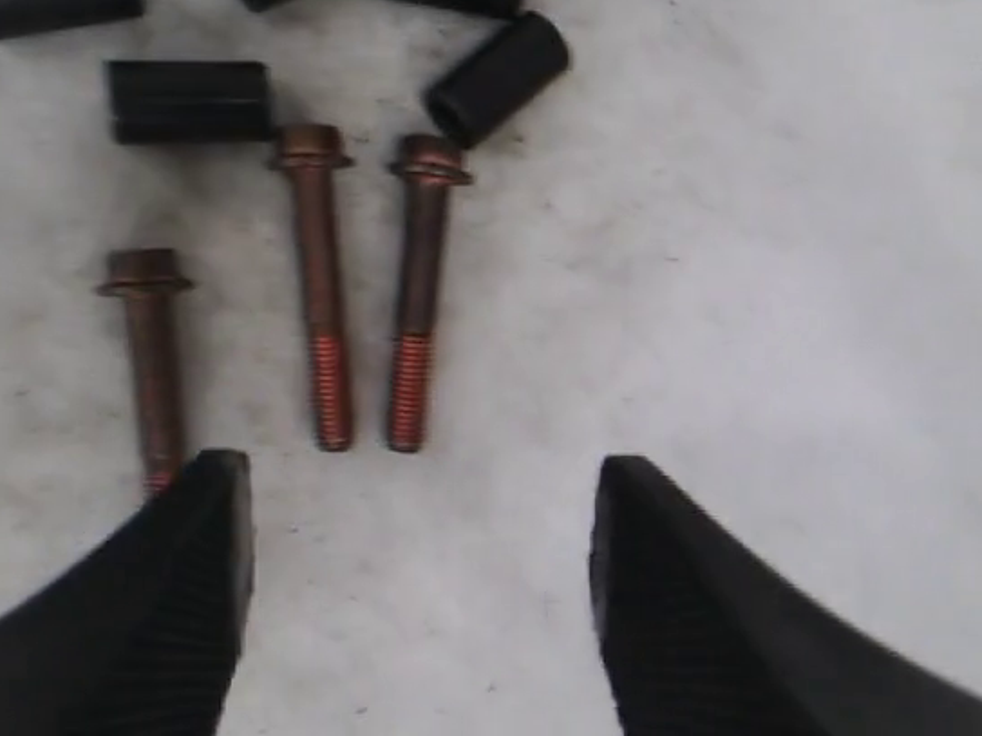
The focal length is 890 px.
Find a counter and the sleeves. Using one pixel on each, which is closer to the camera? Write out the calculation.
Counter: pixel (765, 322), depth ≈ 24.1 cm
Sleeves: pixel (188, 102), depth ≈ 19.0 cm
Compare the depths: 19.0 < 24.1
Answer: sleeves
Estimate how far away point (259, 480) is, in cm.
20.6
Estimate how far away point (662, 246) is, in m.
0.235
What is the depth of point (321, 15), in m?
0.214
